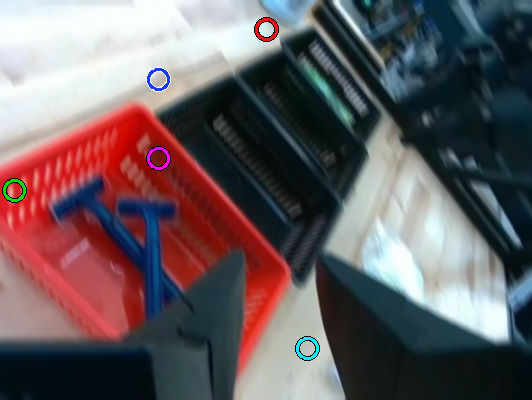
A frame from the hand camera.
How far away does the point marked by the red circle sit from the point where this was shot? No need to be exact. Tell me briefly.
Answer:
20 inches, roughly.
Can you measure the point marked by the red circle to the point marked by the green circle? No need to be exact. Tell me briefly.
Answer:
My estimate is 17 inches.
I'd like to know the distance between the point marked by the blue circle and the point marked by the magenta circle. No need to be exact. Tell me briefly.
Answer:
Close to 5 inches.
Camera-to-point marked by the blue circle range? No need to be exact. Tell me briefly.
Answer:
Around 13 inches.
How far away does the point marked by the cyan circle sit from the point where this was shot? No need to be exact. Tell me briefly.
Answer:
Roughly 12 inches from the viewpoint.
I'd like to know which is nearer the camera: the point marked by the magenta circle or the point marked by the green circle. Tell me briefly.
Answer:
Looks like the point marked by the green circle.
